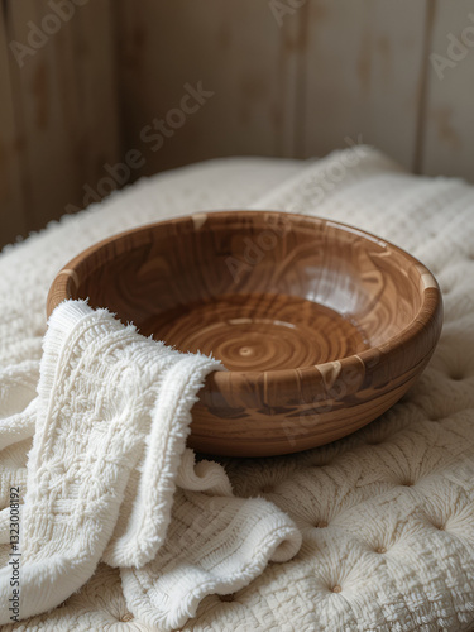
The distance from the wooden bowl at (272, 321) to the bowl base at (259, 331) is 2 cm.
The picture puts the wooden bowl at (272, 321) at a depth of 87 cm.
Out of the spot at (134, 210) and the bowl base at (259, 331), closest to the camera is the bowl base at (259, 331).
